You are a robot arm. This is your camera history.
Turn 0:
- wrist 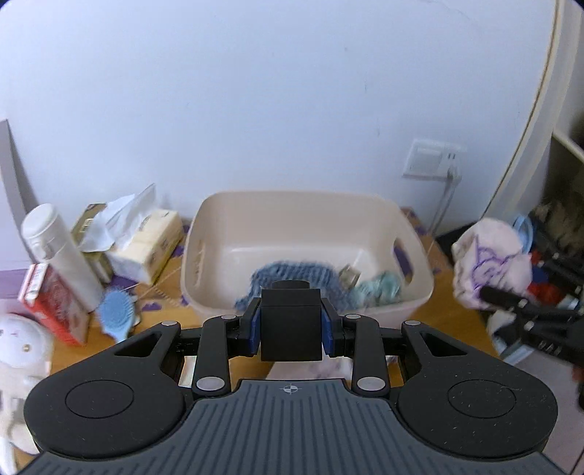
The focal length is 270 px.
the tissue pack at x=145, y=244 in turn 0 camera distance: 36.9 cm
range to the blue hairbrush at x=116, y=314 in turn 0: 32.3 cm
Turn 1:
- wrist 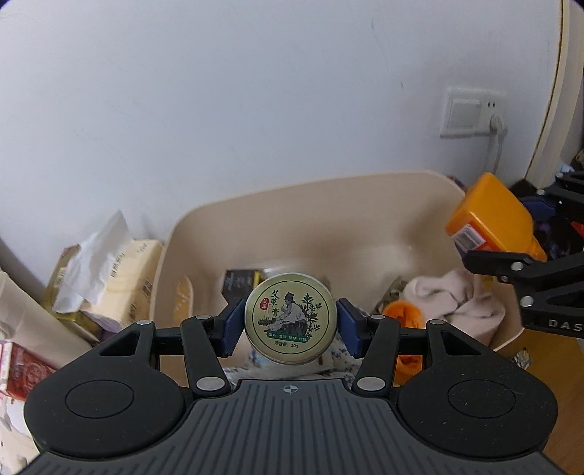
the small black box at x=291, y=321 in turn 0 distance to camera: 12.6 cm
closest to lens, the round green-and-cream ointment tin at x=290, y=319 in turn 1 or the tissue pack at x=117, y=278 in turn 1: the round green-and-cream ointment tin
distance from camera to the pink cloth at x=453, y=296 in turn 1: 19.5 cm
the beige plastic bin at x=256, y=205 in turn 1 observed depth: 27.6 cm
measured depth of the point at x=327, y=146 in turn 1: 35.2 cm
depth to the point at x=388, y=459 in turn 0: 3.6 cm
